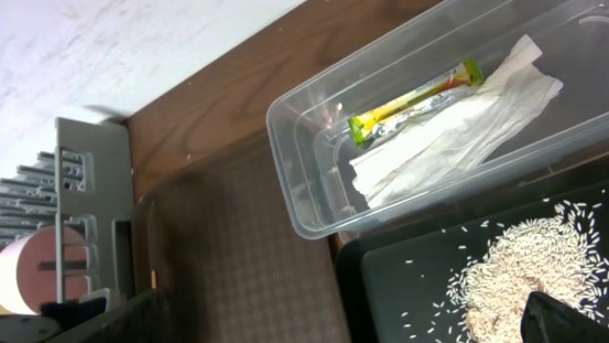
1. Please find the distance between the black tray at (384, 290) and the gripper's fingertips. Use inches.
11
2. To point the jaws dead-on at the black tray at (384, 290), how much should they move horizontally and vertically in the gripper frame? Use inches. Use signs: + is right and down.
[2, 7]
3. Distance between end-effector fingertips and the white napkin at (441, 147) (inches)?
11
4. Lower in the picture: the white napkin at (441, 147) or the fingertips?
the fingertips
